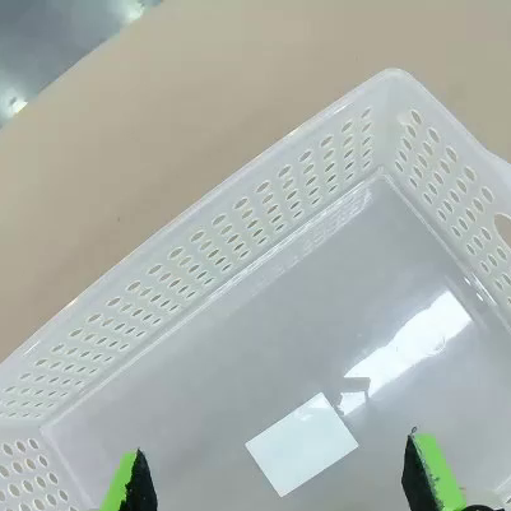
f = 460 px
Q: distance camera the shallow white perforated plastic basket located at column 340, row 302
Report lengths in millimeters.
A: 245 millimeters
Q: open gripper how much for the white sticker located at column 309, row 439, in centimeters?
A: 3.5 centimeters
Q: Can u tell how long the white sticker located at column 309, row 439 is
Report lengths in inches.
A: 2.0 inches
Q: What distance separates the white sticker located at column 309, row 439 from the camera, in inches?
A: 9.3 inches
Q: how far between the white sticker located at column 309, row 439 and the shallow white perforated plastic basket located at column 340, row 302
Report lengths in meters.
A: 0.074 meters
